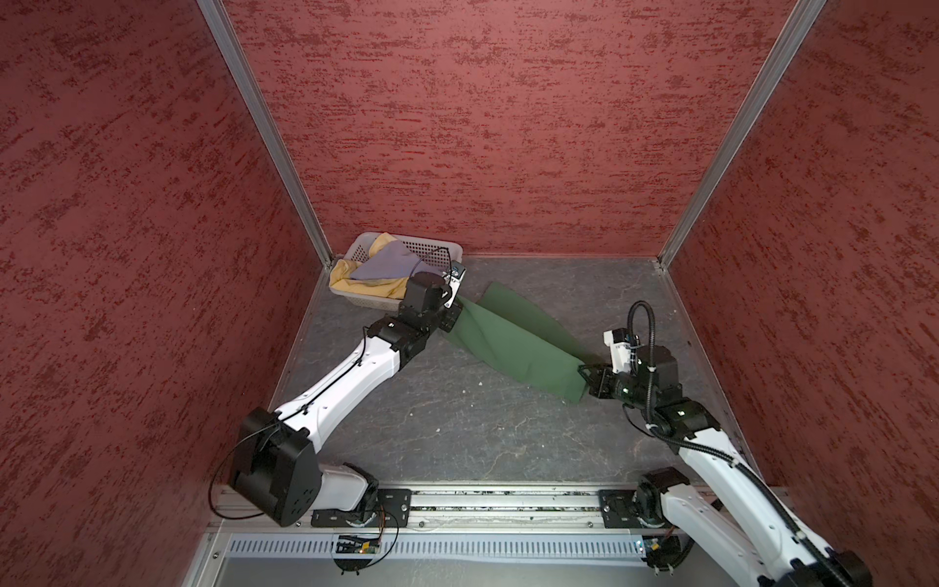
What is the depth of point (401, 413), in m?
0.891
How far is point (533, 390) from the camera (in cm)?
93.3
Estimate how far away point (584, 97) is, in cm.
86.5
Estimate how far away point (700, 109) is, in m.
0.897
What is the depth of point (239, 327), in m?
0.826
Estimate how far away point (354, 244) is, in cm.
113.8
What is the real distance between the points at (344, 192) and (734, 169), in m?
1.110
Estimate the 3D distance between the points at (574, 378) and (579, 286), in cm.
43.4
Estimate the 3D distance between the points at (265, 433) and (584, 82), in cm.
93.4
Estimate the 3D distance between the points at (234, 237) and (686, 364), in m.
1.211
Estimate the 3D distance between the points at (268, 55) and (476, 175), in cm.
55.4
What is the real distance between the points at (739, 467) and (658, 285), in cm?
78.2
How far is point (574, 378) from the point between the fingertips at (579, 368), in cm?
2.7
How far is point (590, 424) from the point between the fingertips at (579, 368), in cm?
17.2
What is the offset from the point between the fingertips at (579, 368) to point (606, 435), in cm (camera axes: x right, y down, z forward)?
8.0, 17.4, 4.9
